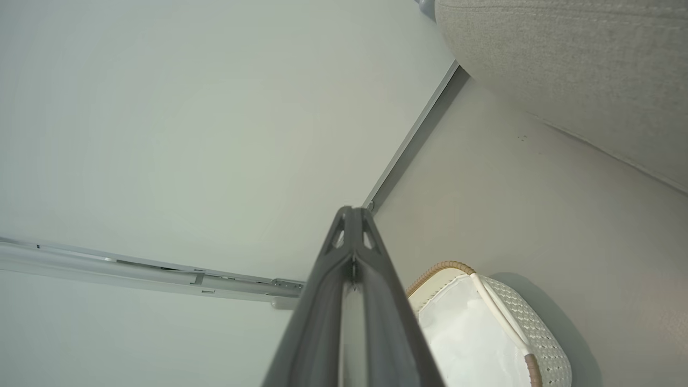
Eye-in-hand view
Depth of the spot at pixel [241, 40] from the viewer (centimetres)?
Its depth is about 54.8 cm.
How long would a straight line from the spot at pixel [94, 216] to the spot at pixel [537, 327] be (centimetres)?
approx 99.8 cm
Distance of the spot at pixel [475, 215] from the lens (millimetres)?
Depth: 570 mm.
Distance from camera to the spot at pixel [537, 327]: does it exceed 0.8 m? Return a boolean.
False
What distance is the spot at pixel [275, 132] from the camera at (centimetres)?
Roughly 67.4 cm from the viewpoint.
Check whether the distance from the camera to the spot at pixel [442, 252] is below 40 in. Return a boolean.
True
